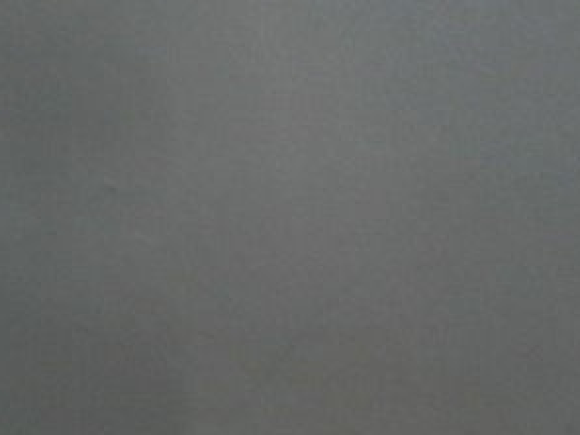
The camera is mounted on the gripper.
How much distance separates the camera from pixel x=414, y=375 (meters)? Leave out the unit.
0.31

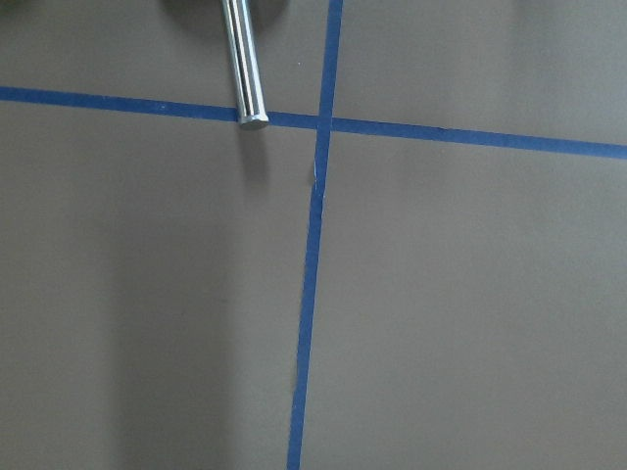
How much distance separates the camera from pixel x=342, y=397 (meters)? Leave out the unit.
0.35

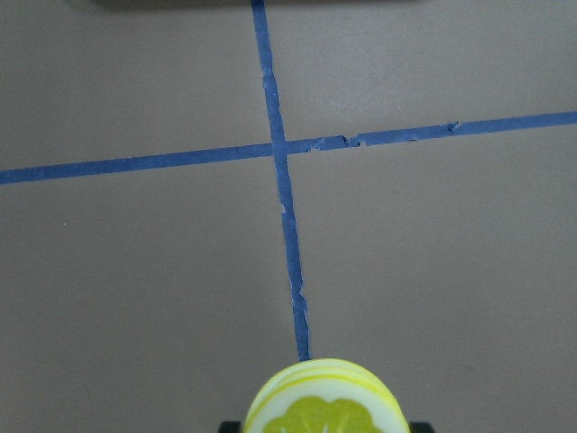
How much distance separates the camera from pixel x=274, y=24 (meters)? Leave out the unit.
0.32

